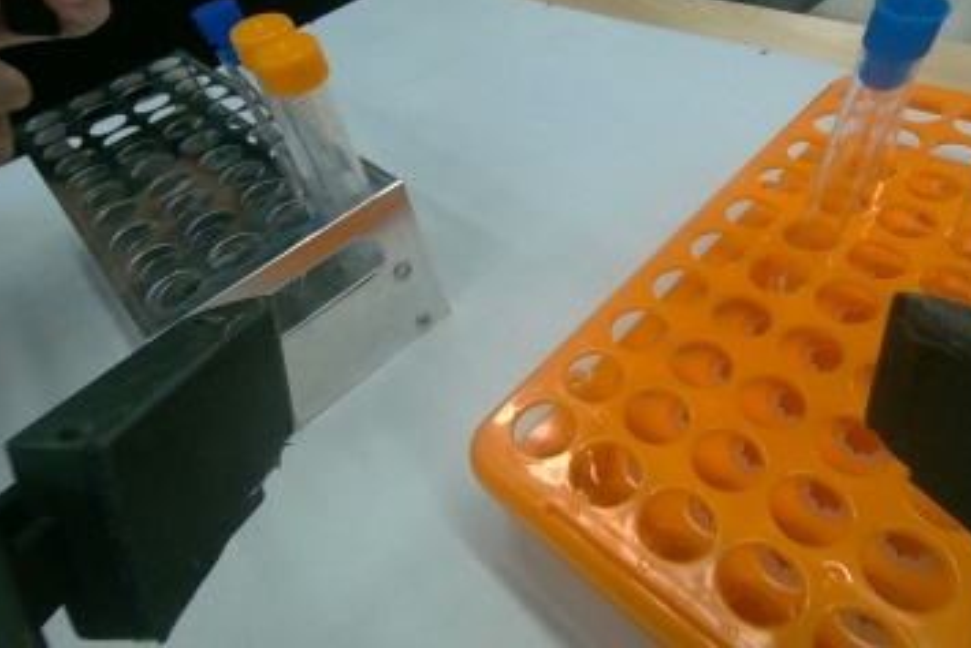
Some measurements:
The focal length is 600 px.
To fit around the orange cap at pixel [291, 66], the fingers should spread 2.1 cm.
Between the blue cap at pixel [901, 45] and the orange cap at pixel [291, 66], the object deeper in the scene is the orange cap.
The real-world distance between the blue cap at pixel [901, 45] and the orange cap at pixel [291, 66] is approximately 16.6 cm.
